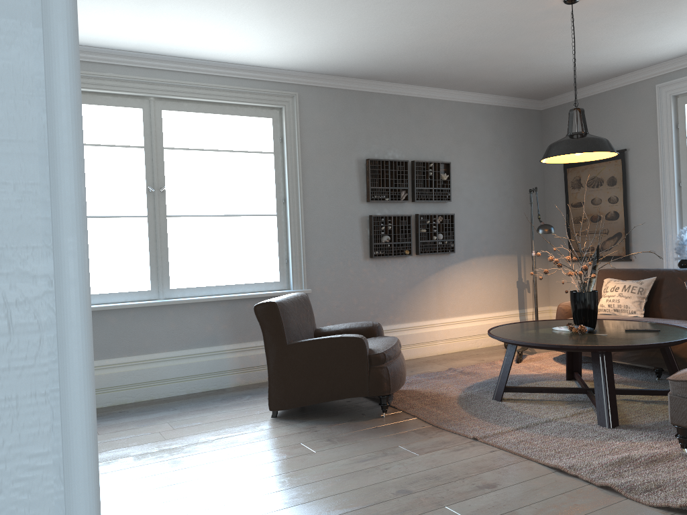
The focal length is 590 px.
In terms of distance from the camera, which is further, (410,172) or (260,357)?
(410,172)

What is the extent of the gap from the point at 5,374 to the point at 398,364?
394cm

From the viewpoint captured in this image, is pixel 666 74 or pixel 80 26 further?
pixel 666 74

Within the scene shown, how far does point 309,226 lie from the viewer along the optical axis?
5.46 metres

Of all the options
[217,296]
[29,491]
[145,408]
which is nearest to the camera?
[29,491]

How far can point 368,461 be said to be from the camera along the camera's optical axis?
310 centimetres

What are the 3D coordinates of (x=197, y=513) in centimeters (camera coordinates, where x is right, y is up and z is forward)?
(-63, -112, 257)

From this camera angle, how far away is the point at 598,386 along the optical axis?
3532 mm

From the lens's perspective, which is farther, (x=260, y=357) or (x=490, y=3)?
(x=260, y=357)

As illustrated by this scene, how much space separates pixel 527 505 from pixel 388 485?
2.07ft

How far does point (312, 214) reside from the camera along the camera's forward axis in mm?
5477

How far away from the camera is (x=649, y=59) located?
17.9 feet

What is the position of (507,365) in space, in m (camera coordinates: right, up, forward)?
(1.14, -0.77, 4.13)

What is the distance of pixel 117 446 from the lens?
11.6 ft

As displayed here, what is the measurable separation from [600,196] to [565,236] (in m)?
0.66

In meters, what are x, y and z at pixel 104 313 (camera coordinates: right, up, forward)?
(-1.84, -0.46, 4.59)

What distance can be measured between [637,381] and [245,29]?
3941mm

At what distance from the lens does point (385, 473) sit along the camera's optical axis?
9.62ft

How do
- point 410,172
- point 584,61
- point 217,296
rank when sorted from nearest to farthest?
point 217,296, point 584,61, point 410,172

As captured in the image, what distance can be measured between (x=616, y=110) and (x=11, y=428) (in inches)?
267

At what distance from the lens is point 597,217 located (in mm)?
6317

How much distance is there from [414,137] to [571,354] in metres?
2.67

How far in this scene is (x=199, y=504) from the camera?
105 inches
